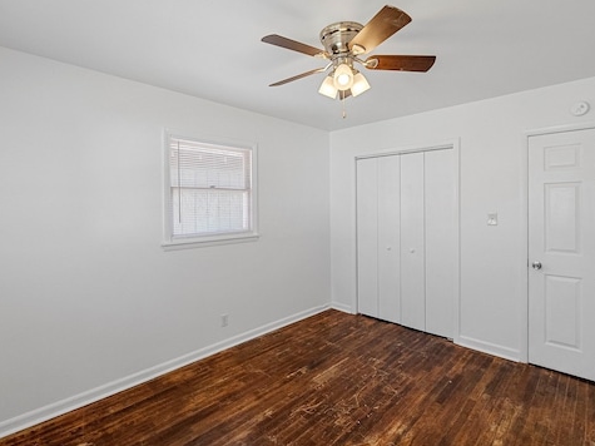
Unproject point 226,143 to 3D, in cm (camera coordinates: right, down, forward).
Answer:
(-73, -81, 312)

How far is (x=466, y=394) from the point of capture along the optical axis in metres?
2.50

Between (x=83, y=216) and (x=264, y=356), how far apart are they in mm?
1985

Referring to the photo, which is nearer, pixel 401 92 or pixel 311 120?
pixel 401 92

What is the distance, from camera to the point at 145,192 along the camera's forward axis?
8.59ft

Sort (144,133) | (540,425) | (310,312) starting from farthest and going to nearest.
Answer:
(310,312)
(144,133)
(540,425)

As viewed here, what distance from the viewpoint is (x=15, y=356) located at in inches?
81.6

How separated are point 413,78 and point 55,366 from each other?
11.1 feet

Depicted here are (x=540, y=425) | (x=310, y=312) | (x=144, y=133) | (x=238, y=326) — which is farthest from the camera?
(x=310, y=312)

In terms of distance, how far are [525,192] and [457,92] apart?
1.09 meters

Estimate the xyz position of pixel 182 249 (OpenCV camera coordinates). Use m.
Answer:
(-1.06, 0.24, 2.88)

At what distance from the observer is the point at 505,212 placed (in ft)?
9.77

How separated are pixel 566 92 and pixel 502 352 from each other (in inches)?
93.5

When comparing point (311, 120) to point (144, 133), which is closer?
point (144, 133)

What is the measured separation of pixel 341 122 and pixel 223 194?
5.67 ft

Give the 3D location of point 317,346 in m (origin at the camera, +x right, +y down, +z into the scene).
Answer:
(0.20, 1.24, 3.28)

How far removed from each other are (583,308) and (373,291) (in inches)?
77.4

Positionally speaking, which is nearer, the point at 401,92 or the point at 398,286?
the point at 401,92

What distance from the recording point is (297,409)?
232 centimetres

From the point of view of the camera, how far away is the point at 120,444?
78.3 inches

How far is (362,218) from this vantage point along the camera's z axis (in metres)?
4.10

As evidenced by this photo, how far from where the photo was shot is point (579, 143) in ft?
8.52

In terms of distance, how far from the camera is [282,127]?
3676 mm
